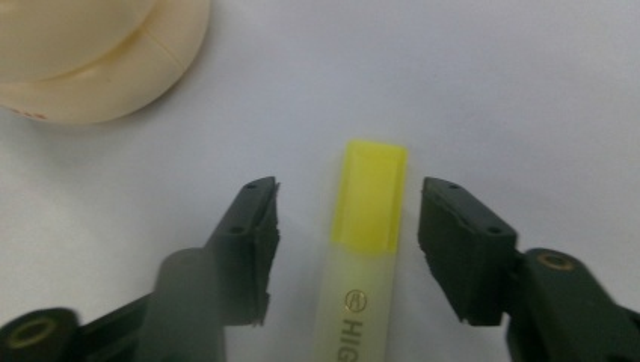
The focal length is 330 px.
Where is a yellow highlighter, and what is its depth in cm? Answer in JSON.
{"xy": [352, 319], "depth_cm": 11.4}
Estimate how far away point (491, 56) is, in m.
0.14
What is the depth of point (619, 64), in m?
0.14
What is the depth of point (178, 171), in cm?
13.7
